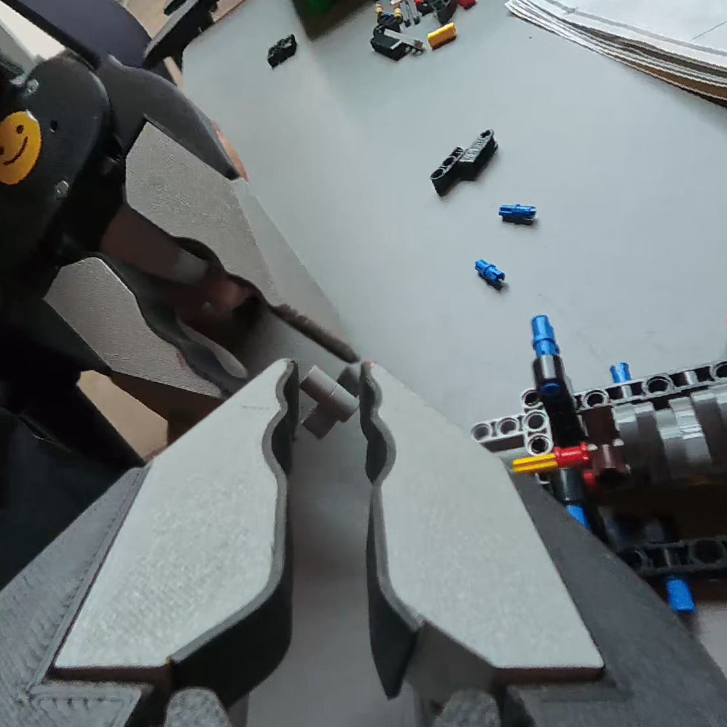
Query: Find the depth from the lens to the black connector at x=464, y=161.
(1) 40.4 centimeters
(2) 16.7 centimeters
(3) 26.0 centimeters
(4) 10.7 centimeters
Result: (3) 26.0 centimeters
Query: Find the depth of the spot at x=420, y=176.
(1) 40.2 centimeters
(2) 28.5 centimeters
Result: (2) 28.5 centimeters
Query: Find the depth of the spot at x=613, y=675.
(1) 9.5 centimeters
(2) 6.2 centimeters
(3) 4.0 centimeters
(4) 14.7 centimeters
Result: (2) 6.2 centimeters
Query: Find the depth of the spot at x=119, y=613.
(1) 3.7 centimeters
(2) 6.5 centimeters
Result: (2) 6.5 centimeters
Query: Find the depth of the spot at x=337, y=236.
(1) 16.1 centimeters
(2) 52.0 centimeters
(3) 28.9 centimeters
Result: (3) 28.9 centimeters
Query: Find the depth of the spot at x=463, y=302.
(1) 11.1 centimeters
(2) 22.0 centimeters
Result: (2) 22.0 centimeters
